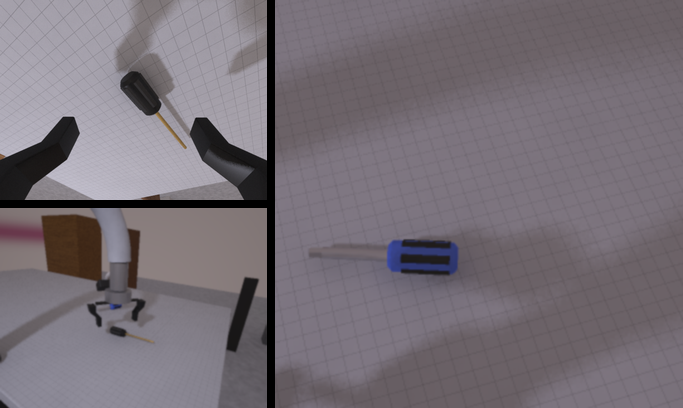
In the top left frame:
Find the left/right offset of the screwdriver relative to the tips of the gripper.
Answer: Right 9 mm
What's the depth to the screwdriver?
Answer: Around 114 mm
